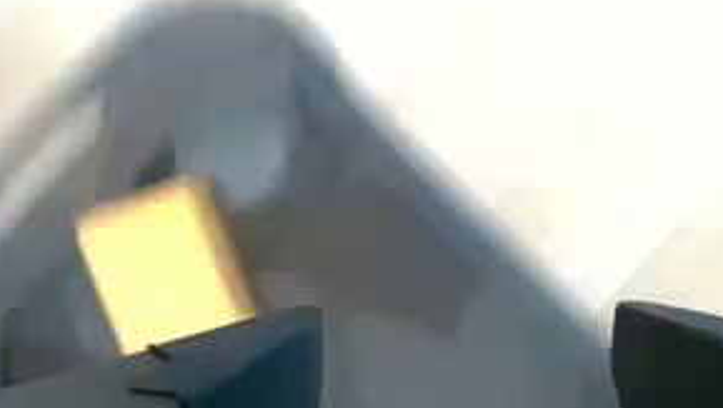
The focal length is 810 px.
The range from the camera to point (x=113, y=43) is 25.1 centimeters.
The distance of point (x=113, y=43) from point (x=48, y=8) is about 2.4 centimeters.
The camera depth at point (x=48, y=8) is 25.3 centimeters.
Seen from the camera, point (x=559, y=374) lies at a depth of 27.6 centimeters.
From where the picture was taken, point (x=679, y=261) is about 27.6 centimeters away.
The Euclidean distance from point (x=559, y=374) to point (x=679, y=261) measures 5.7 centimeters.
The camera is separated from point (x=509, y=281) by 27.2 centimeters.
